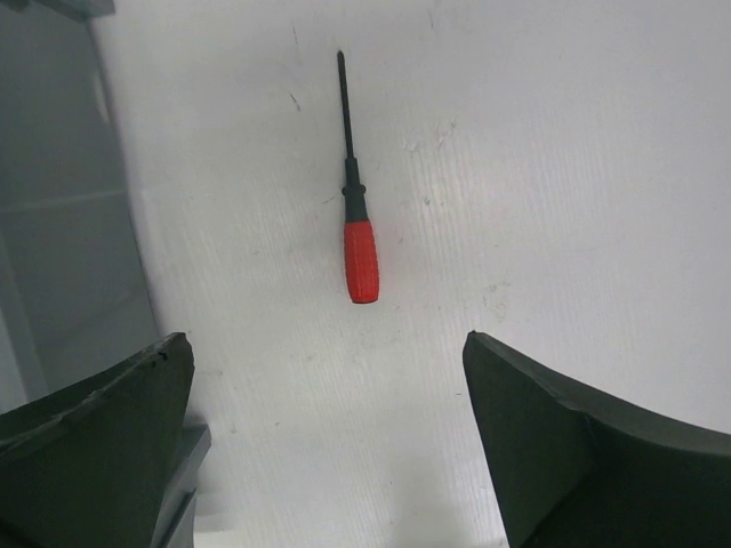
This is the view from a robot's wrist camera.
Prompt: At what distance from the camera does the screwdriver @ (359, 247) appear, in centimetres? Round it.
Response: 33

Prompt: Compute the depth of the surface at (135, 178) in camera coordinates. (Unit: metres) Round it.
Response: 0.33

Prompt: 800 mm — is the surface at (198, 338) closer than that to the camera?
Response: yes

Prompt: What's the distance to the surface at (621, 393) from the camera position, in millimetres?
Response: 380

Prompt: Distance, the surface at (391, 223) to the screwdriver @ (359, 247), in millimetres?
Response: 32

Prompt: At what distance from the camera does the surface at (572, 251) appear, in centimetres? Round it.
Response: 35

